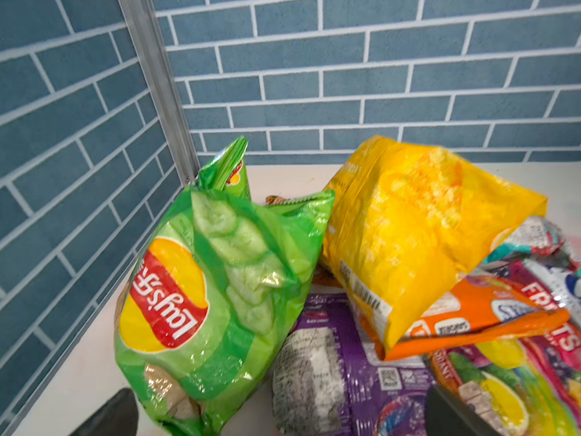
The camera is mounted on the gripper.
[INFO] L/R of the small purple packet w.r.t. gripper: right
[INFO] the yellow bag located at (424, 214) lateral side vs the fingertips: right
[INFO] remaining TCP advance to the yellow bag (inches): 4
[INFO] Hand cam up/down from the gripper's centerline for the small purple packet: down
